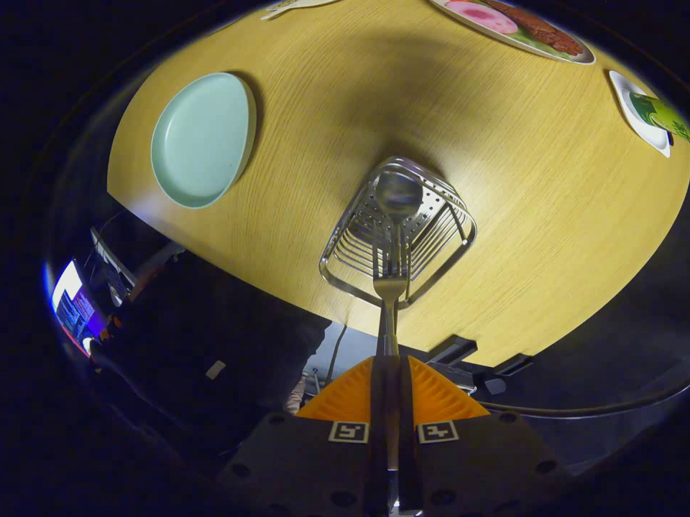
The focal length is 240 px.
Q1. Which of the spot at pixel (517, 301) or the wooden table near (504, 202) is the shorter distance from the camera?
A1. the wooden table near (504, 202)

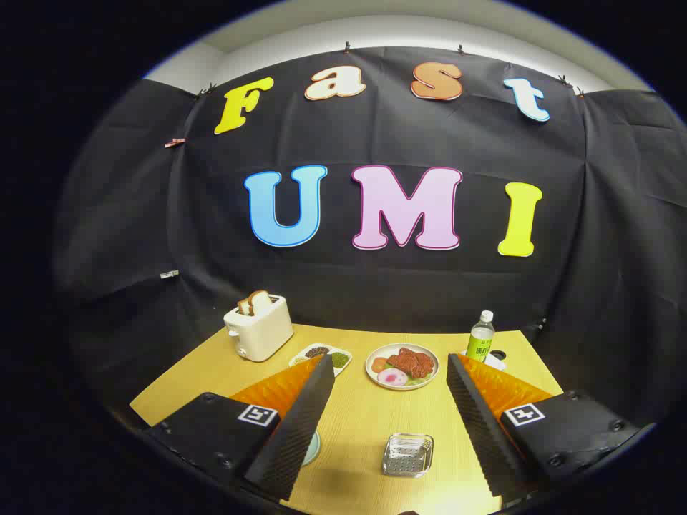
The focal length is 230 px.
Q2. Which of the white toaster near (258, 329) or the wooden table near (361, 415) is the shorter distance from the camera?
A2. the wooden table

